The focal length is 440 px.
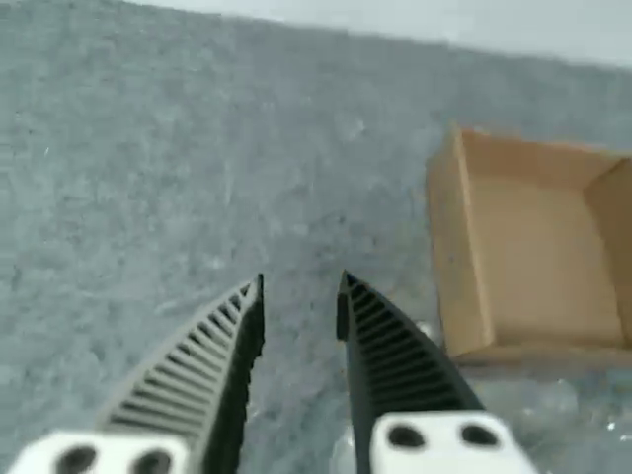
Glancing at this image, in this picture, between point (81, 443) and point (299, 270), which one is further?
point (299, 270)

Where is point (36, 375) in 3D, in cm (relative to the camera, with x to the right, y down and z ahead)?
(-16.7, 8.0, 26.8)

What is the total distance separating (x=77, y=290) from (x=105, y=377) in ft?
0.20

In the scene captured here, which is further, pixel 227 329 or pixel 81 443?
pixel 227 329

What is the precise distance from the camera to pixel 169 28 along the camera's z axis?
0.43m

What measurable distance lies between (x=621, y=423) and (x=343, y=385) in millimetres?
195

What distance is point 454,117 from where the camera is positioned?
456mm

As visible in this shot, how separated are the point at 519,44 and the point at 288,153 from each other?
1.036 ft

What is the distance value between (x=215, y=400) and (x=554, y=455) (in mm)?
286

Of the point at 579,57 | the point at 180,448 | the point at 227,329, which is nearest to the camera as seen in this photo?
the point at 180,448

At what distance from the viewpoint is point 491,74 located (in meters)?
0.50

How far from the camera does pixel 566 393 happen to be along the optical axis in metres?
0.31

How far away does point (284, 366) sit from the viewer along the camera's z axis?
29.5 cm

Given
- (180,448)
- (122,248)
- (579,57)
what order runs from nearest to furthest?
(180,448)
(122,248)
(579,57)

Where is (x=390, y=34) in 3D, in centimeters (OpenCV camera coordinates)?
(8.3, -22.6, 48.7)

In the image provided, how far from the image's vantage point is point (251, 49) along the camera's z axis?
1.436 feet

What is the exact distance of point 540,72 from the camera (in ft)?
1.68

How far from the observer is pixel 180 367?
94 millimetres

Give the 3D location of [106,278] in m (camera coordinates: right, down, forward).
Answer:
(-0.140, 0.025, 0.300)

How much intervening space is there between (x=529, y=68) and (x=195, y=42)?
371mm

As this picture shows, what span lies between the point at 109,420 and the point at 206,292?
228 mm

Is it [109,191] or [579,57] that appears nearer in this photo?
[109,191]

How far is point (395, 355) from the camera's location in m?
0.10
